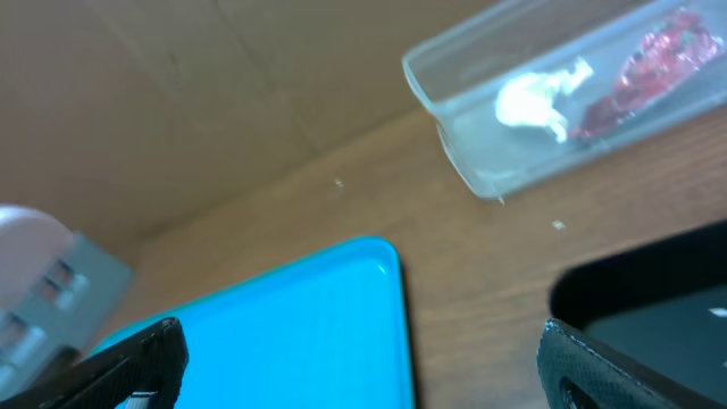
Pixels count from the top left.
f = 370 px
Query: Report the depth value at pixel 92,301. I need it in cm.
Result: Around 54.9cm.
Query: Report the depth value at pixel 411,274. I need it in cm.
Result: Around 31.7cm.
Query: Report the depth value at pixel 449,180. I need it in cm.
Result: Around 39.4cm.
